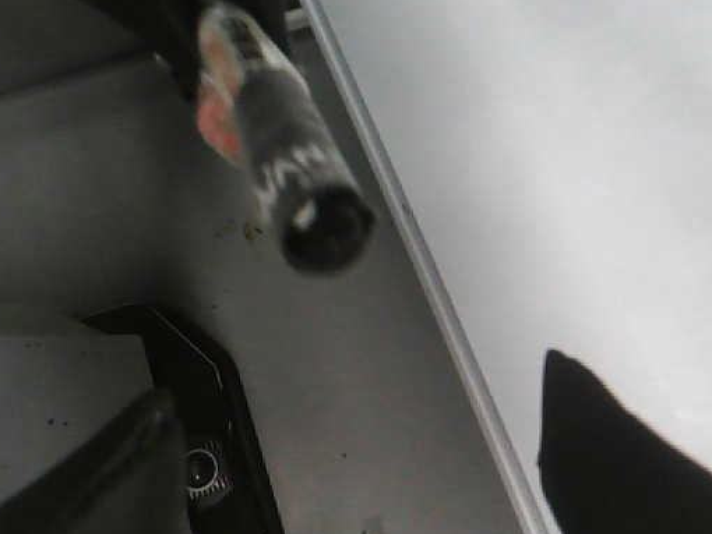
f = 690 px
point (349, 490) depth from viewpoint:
104.4 cm
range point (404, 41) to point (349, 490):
77.3 cm
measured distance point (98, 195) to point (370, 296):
49.4 cm
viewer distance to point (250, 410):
107.2 cm
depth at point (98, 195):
116.9 cm
